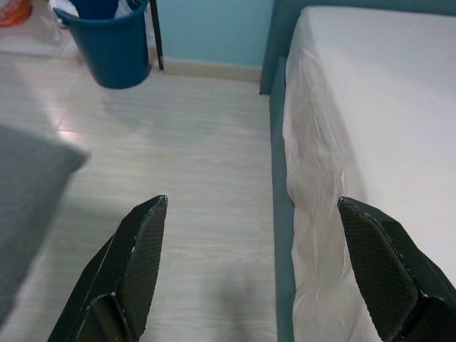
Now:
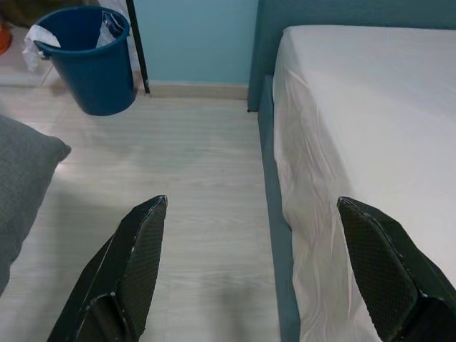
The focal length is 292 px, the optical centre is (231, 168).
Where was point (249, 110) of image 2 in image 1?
[261, 93]
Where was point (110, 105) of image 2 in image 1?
[124, 79]
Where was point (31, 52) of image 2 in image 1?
[51, 21]
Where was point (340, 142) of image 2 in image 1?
[348, 116]
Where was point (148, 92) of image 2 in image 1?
[162, 69]
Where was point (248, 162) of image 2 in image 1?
[256, 143]
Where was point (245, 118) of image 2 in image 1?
[256, 100]
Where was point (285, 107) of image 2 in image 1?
[297, 85]
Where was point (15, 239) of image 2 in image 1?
moved
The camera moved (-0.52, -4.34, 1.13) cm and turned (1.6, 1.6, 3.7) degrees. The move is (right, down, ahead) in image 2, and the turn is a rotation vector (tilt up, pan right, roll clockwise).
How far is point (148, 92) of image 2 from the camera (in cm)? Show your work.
Match in image 1: (162, 69)
Lens distortion: small
Corrected for the turn = (162, 69) rotated by (-1.6, -1.6, -3.7) degrees = (148, 82)
Parallax in y = 82 - 92 = -10 px
Pixels from centre = 82 - 168 = -86 px
Depth = (focal length · move down - pixels from centre · move ahead) / parallax = (292 · (-4.34) - (-86) · 1.13) / (-10) = (-1267.28 - (-97.18)) / (-10) = -1170.1 / (-10) = 117.0 cm
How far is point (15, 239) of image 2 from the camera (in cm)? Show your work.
Match in image 1: it moved, so can't triangulate
Estimated depth ≈ 31.1 cm
